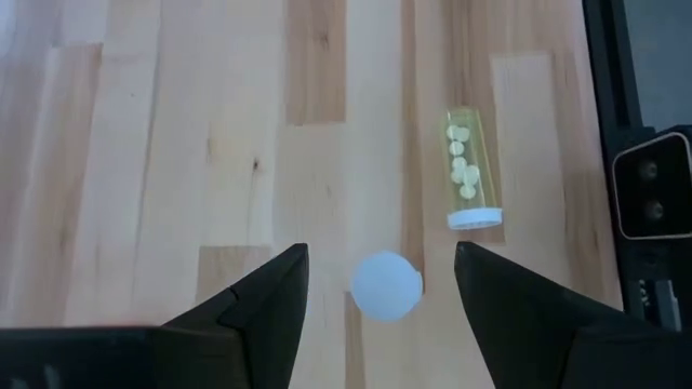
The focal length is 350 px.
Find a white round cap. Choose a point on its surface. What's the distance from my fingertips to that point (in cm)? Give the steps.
Where the fingertips would meet: at (381, 259), depth ≈ 11.0 cm
White round cap: at (385, 281), depth ≈ 13.2 cm
Forward = object depth - fingertip depth = 13.2 - 11.0 = 2.2 cm
Right of the fingertips ≈ 0.3 cm
Down from the fingertips ≈ 1.2 cm
Straight-line distance = sqrt(forward^2 + right^2 + down^2) = sqrt(2.2^2 + 0.3^2 + 1.2^2) = 2.5 cm
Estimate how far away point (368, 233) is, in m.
0.20
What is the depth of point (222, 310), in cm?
6.4
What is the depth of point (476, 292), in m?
0.09
